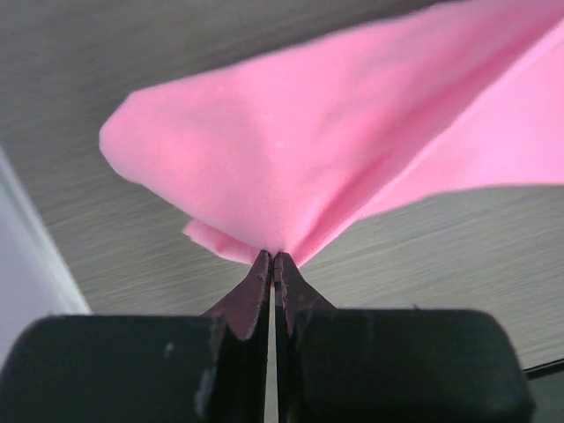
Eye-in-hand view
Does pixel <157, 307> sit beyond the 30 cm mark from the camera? yes
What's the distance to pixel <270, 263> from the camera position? It's about 12.7 cm away.
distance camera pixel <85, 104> Depth: 33.2 cm.
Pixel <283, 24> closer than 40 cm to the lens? yes
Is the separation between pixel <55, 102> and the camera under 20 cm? no
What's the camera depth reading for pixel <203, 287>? 39.1 cm or so.
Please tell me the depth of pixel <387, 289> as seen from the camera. Close to 40.3 cm.
